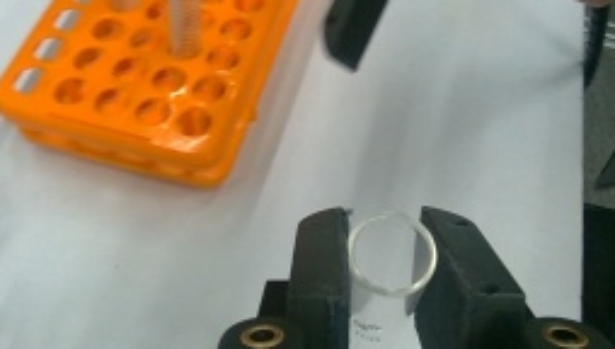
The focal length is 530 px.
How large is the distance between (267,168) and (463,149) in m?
0.124

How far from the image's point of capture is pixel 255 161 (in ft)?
1.054

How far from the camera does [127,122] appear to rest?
0.273 meters

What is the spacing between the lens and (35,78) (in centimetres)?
29.2

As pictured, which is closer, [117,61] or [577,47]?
[117,61]

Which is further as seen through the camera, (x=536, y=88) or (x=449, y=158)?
(x=536, y=88)

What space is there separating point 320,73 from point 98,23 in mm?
137

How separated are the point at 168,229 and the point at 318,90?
13.2cm

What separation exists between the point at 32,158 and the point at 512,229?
0.286 metres

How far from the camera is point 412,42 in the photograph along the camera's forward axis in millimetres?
374

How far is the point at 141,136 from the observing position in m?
0.269

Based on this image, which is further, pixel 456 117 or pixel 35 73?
pixel 456 117

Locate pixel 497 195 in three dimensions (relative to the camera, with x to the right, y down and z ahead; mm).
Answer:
(117, 13, 316)

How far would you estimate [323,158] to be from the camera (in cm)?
32.4

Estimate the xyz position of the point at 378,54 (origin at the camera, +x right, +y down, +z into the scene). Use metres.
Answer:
(0.050, -0.082, 0.367)

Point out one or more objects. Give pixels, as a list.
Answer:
- clear glass test tube (391, 262)

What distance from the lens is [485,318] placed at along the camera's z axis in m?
0.073

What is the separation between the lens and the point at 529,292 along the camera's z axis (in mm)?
286
